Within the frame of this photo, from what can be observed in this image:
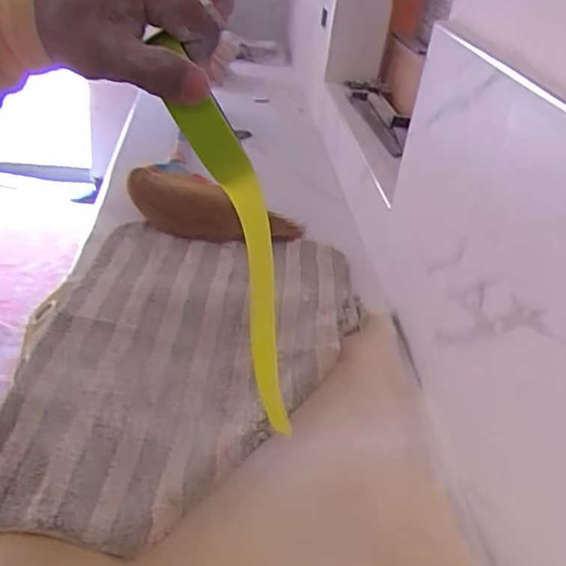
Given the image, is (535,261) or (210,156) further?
(535,261)

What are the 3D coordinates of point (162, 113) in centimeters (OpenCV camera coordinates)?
(-35.7, -50.1, 176.2)

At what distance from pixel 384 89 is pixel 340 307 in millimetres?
1275

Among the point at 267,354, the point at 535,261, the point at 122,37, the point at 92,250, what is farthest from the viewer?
the point at 92,250

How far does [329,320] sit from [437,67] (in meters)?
0.476

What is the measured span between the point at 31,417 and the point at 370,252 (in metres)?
0.861

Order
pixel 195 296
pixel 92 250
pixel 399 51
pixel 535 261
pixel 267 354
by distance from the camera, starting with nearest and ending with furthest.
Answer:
pixel 267 354 < pixel 535 261 < pixel 195 296 < pixel 92 250 < pixel 399 51

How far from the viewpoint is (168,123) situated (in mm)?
1766

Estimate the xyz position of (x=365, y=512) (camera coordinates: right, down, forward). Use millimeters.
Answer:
(111, 308, 800)

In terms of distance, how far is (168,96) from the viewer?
12.86 inches

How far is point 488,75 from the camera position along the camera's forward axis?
845 millimetres

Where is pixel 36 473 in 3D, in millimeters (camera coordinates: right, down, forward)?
(-307, 237, 742)

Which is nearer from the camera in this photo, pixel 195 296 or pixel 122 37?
pixel 122 37

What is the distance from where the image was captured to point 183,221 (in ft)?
4.328

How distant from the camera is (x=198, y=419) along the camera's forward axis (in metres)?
0.924

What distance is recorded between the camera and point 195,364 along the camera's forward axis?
1.020 meters

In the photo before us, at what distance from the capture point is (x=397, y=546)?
76.0 cm

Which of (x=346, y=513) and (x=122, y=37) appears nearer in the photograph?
(x=122, y=37)

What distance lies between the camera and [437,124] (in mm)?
1012

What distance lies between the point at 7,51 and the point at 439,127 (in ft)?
2.637

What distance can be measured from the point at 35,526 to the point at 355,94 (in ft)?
5.622

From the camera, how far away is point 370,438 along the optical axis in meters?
0.897

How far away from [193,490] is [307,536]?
0.161 m
